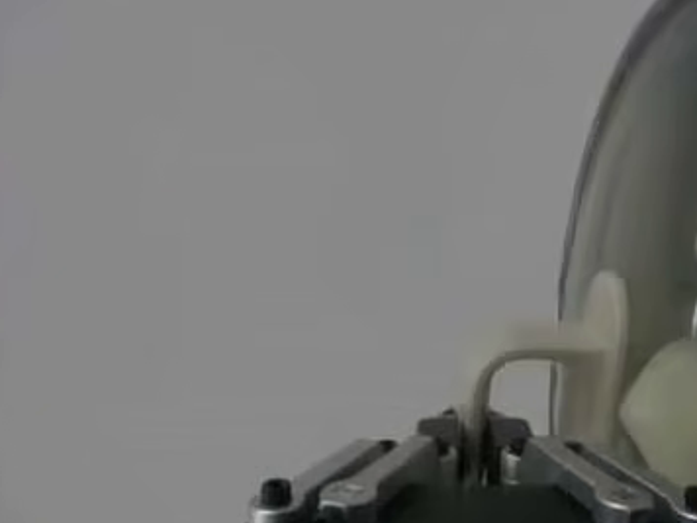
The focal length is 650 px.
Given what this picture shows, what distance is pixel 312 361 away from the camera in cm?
52.7

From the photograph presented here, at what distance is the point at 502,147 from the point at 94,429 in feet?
1.30

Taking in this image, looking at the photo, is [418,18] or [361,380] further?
[361,380]

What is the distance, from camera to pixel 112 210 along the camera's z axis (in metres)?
0.53

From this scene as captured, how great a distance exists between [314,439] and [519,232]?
23.6cm

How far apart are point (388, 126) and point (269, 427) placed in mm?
259

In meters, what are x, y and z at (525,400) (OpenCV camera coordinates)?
(0.145, 0.113, 0.511)

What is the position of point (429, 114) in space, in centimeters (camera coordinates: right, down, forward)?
(6.2, -11.1, 48.4)

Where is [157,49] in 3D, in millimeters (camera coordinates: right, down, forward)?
(-139, -157, 504)

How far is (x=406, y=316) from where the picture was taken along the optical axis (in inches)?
20.15

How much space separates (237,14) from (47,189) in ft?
0.66

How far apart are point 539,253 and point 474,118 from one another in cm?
11.6

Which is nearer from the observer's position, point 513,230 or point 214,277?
point 513,230

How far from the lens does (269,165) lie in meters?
0.51

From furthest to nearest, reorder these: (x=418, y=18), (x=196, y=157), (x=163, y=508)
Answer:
(x=163, y=508) > (x=196, y=157) > (x=418, y=18)

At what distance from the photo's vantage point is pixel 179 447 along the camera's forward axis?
54.9 centimetres

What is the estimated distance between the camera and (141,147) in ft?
1.71

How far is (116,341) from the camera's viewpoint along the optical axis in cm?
54.6

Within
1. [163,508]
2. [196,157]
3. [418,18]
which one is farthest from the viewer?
[163,508]

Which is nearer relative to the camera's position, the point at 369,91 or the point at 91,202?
the point at 369,91

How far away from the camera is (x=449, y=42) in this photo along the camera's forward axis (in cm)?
47.2

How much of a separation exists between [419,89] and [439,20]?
0.05 metres

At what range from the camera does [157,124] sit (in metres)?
0.52
